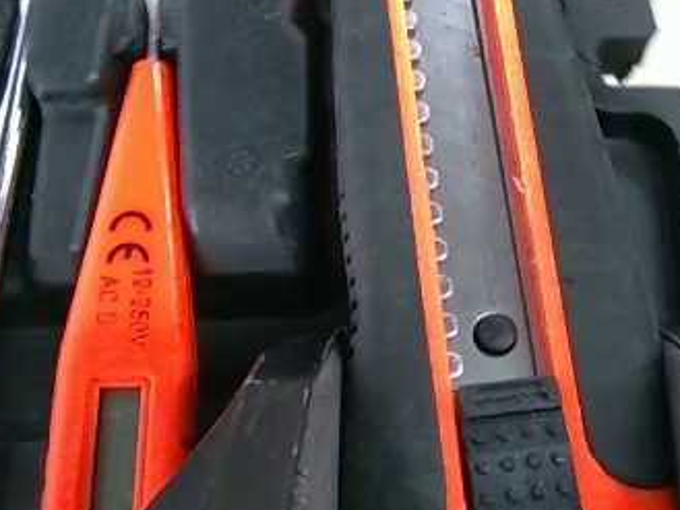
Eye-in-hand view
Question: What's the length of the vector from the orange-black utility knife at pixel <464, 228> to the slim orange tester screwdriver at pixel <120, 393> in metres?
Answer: about 0.048 m

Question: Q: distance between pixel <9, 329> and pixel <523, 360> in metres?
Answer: about 0.068 m

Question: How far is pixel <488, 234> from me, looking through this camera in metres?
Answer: about 0.108 m

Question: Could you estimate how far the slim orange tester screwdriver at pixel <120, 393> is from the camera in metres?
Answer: about 0.097 m

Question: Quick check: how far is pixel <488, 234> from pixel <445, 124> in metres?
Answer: about 0.018 m

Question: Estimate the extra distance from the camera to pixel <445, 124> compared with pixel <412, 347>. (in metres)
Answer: about 0.021 m

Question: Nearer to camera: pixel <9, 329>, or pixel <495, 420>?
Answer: pixel <495, 420>

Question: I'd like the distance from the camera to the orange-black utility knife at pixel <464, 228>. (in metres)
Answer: about 0.109 m

